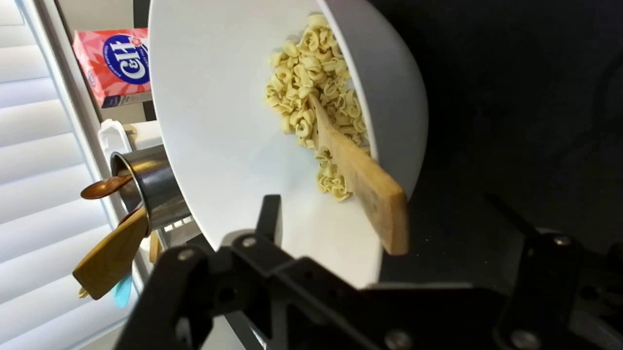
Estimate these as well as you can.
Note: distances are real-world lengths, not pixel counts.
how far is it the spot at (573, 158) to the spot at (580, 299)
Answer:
0.177 meters
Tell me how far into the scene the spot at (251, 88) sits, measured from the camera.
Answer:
0.390 meters
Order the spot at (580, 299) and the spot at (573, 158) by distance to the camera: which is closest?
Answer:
the spot at (580, 299)
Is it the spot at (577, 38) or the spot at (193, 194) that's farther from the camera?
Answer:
the spot at (193, 194)
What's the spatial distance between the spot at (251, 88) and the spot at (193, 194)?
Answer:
0.131 meters
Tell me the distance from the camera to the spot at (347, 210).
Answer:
0.370 meters
